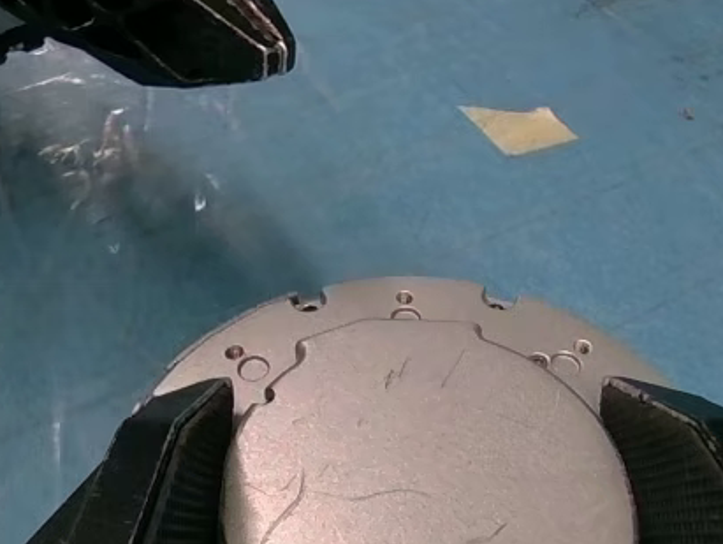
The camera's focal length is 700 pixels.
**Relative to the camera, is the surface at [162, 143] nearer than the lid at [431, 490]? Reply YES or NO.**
NO

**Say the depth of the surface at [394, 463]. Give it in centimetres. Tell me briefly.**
The surface at [394, 463] is at a depth of 8.6cm.

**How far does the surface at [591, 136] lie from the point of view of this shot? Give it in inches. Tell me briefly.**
From the viewpoint of this photo, the surface at [591, 136] is 8.6in away.

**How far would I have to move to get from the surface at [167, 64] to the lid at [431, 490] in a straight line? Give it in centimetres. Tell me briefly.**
The real-world distance between the surface at [167, 64] and the lid at [431, 490] is approximately 8.1cm.

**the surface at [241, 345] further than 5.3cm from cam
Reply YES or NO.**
YES

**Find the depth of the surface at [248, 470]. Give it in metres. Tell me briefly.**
The surface at [248, 470] sits 0.086m from the camera.

